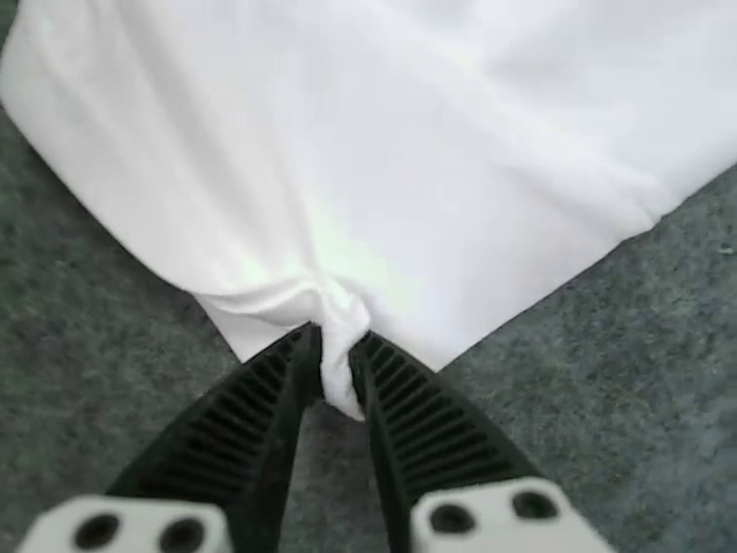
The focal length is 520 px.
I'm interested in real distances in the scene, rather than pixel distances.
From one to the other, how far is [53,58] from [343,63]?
6.2cm

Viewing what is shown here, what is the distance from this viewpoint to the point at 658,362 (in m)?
0.147

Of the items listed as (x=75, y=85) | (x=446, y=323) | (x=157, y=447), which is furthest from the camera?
(x=446, y=323)

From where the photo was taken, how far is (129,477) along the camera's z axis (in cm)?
8.2

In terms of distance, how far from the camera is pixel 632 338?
144 mm

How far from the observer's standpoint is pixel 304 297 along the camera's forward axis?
127 millimetres

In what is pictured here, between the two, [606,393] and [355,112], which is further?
[606,393]

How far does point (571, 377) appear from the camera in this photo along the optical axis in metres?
0.145

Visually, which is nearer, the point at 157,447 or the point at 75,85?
the point at 157,447

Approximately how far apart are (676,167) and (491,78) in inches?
2.02

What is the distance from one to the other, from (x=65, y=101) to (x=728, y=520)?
8.56 inches

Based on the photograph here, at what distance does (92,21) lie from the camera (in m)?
0.111

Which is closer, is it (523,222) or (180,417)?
(180,417)

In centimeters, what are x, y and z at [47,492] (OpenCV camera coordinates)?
(-8.1, 5.7, 13.5)

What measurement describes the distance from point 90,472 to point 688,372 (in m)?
0.164

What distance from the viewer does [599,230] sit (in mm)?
132

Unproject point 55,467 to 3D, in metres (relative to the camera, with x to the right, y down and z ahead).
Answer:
(-0.078, 0.050, 0.134)

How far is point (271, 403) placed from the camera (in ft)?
0.333

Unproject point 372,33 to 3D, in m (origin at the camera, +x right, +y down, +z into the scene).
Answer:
(0.002, -0.054, 0.120)

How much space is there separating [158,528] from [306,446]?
73mm

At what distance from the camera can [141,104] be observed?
0.117 meters

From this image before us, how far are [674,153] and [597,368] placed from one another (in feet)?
0.194

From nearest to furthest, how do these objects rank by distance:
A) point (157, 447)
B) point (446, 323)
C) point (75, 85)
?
point (157, 447)
point (75, 85)
point (446, 323)
